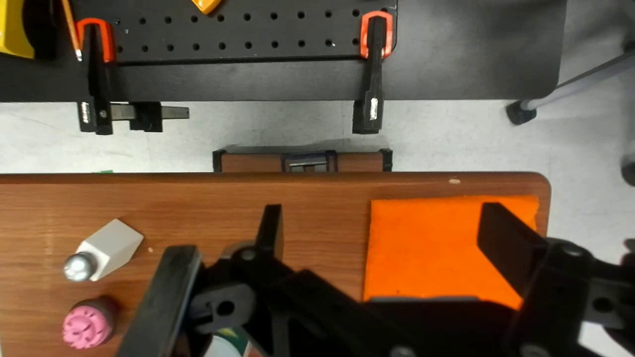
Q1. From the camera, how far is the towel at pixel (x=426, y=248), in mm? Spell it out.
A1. Three hundred sixty-five millimetres.

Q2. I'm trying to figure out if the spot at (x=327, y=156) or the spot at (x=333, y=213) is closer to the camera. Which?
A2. The spot at (x=333, y=213).

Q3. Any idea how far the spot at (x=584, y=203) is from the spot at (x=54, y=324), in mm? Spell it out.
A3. One thousand four hundred sixteen millimetres.

